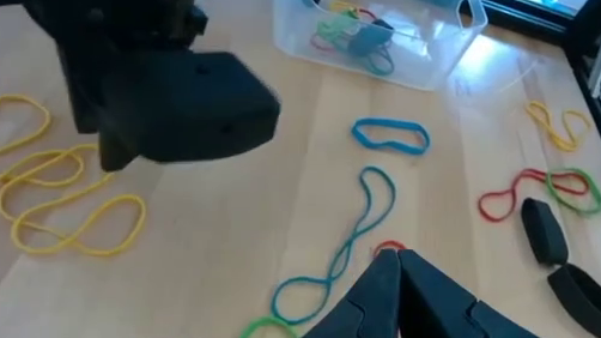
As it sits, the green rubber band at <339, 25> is 5 cm tall.
